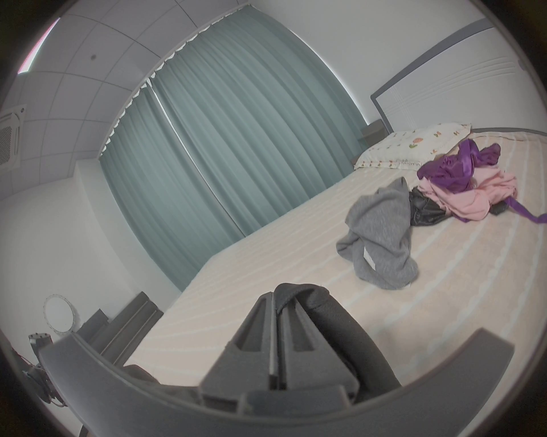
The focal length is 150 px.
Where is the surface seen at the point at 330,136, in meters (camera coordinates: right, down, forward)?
(0.554, -0.787, 1.257)

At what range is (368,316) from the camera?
0.614ft

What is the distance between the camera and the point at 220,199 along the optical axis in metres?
1.500

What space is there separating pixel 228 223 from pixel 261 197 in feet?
1.549

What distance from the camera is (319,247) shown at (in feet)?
1.514

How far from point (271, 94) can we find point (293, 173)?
0.818 metres

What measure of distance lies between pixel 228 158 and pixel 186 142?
0.538 metres

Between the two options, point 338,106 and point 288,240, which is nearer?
point 288,240

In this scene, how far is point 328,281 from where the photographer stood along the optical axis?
31.2 cm

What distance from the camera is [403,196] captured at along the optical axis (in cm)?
27.8

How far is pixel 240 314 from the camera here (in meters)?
0.377

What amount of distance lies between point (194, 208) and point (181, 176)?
392 mm

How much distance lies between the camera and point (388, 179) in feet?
1.810

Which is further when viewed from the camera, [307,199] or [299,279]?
[307,199]

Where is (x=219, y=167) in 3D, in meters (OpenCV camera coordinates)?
(-0.543, -0.519, 1.401)

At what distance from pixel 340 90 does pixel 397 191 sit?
149.3 centimetres

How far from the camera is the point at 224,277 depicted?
2.324 ft

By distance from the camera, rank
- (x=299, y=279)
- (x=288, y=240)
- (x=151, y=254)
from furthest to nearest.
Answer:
1. (x=151, y=254)
2. (x=288, y=240)
3. (x=299, y=279)

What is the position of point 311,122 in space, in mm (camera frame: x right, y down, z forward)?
(364, -907, 1222)

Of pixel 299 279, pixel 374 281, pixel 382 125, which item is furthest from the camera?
pixel 382 125

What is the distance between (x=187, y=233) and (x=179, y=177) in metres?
0.679

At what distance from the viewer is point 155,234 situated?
1741 millimetres

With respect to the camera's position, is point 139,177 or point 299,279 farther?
point 139,177
